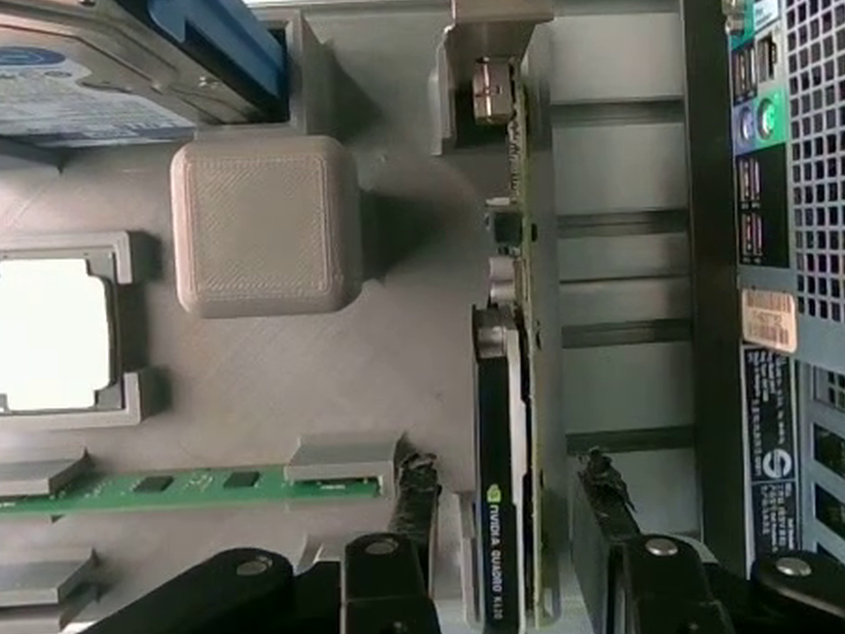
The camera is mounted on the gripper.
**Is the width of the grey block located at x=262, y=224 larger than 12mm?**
Yes.

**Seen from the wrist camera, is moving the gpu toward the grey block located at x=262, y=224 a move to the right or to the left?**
left

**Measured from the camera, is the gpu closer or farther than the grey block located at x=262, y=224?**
farther

